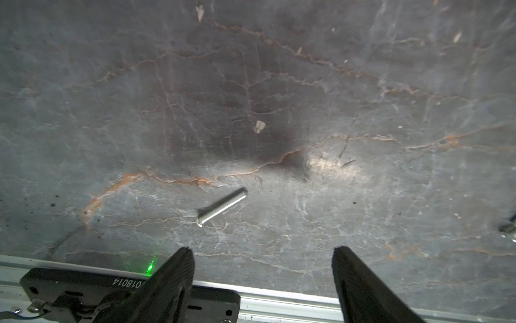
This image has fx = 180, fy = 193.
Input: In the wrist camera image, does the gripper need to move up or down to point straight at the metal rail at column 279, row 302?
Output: down
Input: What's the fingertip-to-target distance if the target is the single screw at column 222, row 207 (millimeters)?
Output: ~46 mm
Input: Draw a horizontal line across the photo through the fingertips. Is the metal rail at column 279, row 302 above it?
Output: no
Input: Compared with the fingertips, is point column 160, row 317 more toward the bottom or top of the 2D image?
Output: bottom
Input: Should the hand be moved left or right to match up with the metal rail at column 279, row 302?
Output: right
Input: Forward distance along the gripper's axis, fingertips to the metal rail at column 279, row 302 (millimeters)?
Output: ~39 mm
